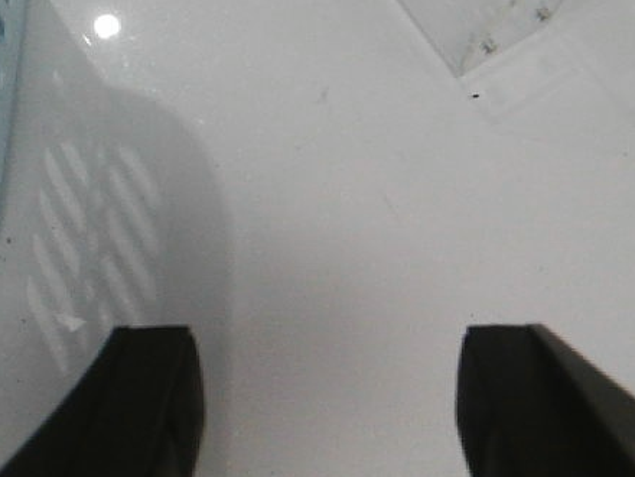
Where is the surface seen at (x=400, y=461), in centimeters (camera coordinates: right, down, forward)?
(3.3, 8.7, 28.8)

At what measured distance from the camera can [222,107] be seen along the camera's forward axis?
322mm

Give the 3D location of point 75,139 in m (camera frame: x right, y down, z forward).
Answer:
(-0.108, -0.044, 0.316)

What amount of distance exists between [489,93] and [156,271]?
0.561 feet

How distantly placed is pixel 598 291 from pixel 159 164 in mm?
198

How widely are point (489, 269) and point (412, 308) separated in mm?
38

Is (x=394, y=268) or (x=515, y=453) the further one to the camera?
(x=394, y=268)

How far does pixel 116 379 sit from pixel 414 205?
0.228m

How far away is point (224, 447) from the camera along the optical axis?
28.7 centimetres

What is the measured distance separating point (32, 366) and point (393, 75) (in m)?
0.200

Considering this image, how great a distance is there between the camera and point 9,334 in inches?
11.60

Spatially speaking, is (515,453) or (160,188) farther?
(160,188)

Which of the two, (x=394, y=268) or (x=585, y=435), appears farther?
(x=394, y=268)

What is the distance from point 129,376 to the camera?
100mm

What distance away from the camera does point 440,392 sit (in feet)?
0.966

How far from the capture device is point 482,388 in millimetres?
102

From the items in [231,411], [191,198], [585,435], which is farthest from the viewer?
[191,198]

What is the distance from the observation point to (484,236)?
0.311 meters

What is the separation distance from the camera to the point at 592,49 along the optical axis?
1.100ft

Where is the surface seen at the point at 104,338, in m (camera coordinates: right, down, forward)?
(-0.087, 0.041, 0.295)

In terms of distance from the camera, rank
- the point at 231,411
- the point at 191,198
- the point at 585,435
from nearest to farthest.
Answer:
the point at 585,435
the point at 231,411
the point at 191,198

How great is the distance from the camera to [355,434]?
0.290 meters

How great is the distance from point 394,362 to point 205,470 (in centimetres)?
8.6
